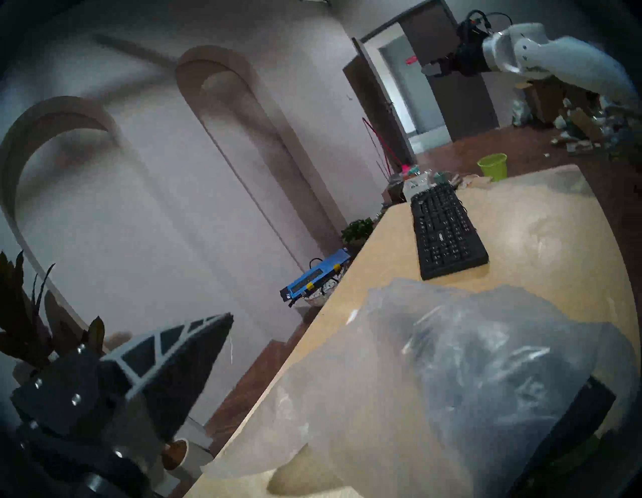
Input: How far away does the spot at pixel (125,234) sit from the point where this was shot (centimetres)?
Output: Estimated at 133.8cm.
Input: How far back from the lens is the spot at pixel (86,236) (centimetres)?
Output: I'd say 118.3cm.
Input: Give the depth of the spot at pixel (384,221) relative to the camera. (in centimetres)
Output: I'd estimate 83.7cm.
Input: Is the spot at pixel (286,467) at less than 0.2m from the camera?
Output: no
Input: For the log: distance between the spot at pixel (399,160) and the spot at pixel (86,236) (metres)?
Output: Roughly 4.018m.
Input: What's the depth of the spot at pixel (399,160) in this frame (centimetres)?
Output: It's about 387.2cm away.
